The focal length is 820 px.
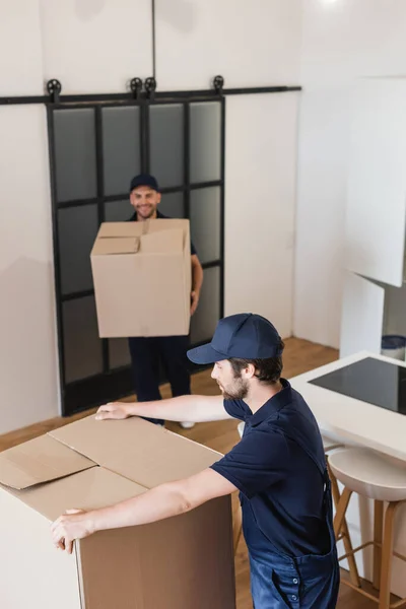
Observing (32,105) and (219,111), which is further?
(219,111)

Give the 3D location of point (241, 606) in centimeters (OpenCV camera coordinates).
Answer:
(15, 115, 314)

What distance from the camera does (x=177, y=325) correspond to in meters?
3.87

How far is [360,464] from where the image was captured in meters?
2.91

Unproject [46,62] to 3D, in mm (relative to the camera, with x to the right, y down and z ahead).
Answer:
(-819, -1264, 4289)

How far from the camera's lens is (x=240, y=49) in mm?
5285

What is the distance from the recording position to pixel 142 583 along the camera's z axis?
6.60 feet

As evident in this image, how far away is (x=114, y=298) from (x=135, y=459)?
168 cm

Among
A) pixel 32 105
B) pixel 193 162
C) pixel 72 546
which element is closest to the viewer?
pixel 72 546

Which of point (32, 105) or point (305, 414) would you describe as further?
point (32, 105)

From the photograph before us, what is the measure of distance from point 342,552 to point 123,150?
8.54ft

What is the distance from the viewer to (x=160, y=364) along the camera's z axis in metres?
5.25

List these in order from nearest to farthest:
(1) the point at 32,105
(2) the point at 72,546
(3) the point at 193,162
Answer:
(2) the point at 72,546
(1) the point at 32,105
(3) the point at 193,162

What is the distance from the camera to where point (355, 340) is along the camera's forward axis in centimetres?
514

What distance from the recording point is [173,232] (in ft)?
12.6

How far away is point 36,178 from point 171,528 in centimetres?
276

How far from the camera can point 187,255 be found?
3.90 metres

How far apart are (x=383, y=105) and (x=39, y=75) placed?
1.86m

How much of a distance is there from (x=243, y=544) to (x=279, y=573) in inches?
55.8

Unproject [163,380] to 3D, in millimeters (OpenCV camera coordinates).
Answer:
(-251, 485, 5273)

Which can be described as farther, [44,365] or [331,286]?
[331,286]

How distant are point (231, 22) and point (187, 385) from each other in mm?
2327

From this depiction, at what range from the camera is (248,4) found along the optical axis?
5.24m
